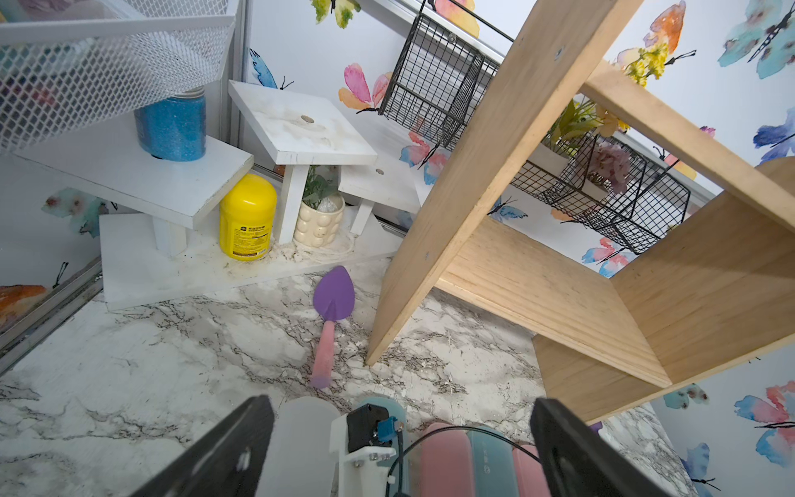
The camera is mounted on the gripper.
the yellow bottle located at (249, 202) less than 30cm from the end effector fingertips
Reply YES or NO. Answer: NO.
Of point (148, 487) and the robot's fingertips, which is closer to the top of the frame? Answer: The robot's fingertips are nearer the top of the frame than point (148, 487).
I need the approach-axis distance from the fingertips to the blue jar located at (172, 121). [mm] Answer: 264mm or so.
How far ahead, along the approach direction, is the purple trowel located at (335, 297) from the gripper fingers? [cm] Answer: Around 34cm forward.
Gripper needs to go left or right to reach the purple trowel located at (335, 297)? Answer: Left, judging by the image.
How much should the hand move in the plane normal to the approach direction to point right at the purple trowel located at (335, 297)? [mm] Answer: To center the purple trowel located at (335, 297) on the tool axis, the gripper moves 115mm to the left and 198mm down.
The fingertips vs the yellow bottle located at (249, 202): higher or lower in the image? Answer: In the image, the fingertips appear lower than the yellow bottle located at (249, 202).
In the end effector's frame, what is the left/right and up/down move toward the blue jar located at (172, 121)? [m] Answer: The in-plane displacement from the gripper axis to the blue jar located at (172, 121) amounts to 0.25m to the left and 0.07m up.
